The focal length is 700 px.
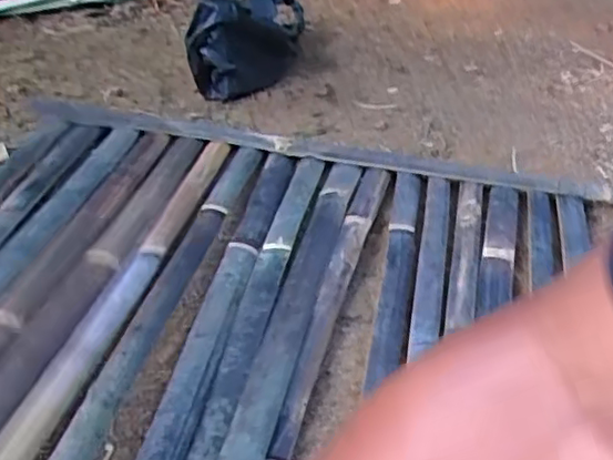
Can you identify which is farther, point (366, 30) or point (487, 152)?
point (366, 30)

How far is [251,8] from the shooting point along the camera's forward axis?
3.730ft

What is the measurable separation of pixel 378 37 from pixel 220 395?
905 millimetres

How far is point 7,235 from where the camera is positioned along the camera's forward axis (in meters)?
0.860

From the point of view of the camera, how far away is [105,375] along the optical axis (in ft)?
2.184

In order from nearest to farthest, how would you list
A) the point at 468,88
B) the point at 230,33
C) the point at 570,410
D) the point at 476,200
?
1. the point at 570,410
2. the point at 476,200
3. the point at 230,33
4. the point at 468,88

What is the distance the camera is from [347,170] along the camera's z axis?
1.009 metres

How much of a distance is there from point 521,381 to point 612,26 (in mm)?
1405

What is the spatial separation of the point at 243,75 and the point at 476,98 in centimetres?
41.4

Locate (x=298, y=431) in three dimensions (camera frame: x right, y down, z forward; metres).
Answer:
(-0.008, 0.196, 0.674)

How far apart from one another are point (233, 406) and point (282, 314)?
142mm

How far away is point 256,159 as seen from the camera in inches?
40.33

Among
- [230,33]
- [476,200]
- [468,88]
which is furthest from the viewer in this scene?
[468,88]

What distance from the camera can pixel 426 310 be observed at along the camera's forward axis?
0.787 metres

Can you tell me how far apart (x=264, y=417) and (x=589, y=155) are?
703mm

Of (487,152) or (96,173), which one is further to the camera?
(487,152)

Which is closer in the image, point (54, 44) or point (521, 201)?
point (521, 201)

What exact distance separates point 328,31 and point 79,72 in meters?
0.470

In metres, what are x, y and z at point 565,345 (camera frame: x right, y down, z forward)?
(0.101, 0.045, 0.268)

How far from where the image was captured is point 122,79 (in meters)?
1.229

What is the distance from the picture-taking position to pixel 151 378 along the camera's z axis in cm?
72.5

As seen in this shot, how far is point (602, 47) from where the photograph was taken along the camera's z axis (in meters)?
1.418

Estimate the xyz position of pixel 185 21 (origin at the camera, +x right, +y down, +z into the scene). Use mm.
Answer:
(-243, -420, 1446)
